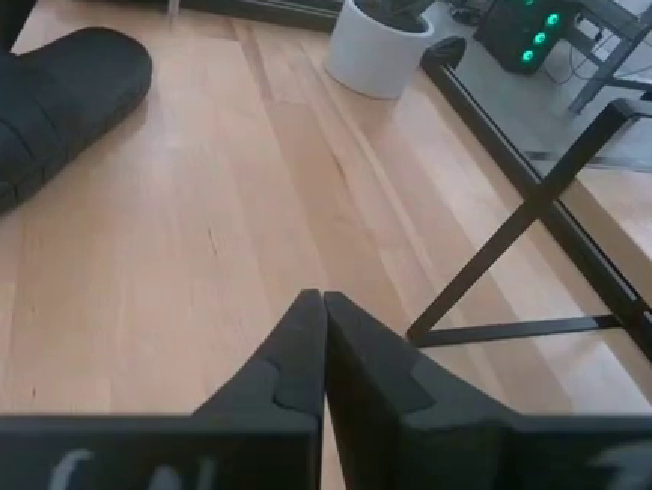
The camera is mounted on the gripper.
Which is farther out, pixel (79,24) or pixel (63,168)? Pixel (79,24)
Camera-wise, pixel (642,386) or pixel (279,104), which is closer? Pixel (642,386)
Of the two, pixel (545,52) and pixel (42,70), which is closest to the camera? Pixel (42,70)
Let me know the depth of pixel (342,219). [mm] 376mm
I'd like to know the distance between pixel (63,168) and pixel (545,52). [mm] 3560mm
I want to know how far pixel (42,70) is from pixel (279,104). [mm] 213mm
